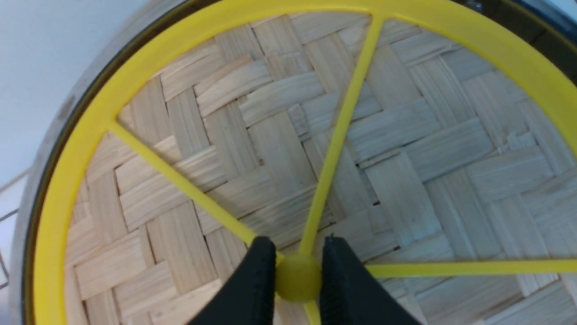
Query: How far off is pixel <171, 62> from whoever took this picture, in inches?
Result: 6.2 inches
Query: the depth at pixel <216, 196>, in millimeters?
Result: 133 millimeters
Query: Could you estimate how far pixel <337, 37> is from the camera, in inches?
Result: 5.6 inches
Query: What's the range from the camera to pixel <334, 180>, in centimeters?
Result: 13.1 centimeters
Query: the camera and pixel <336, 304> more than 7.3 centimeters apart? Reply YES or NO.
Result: YES
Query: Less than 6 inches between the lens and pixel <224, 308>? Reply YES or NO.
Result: YES
